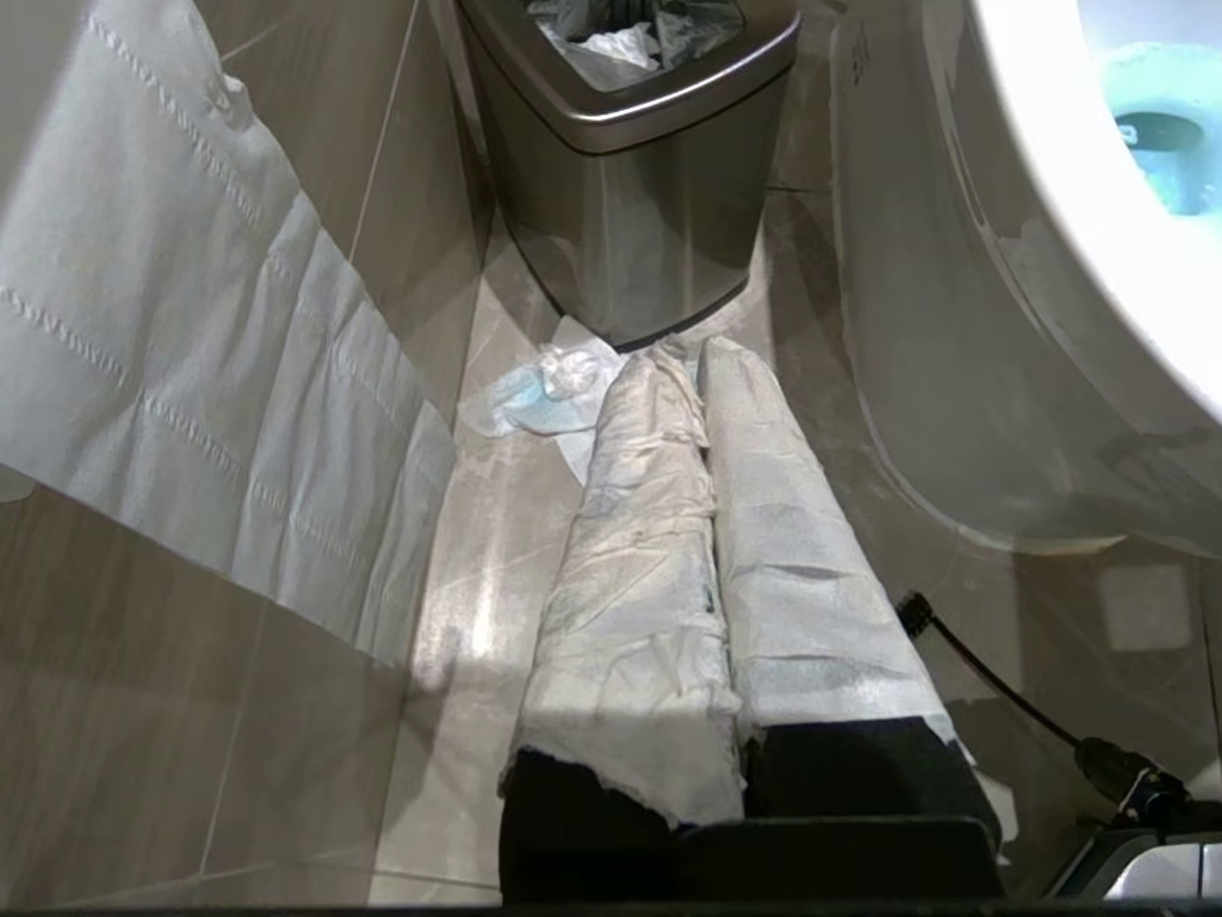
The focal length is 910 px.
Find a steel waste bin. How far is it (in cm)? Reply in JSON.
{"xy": [617, 187], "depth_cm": 62.5}
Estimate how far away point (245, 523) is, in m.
0.260
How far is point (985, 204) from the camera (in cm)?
42.2
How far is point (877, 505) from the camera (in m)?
0.762
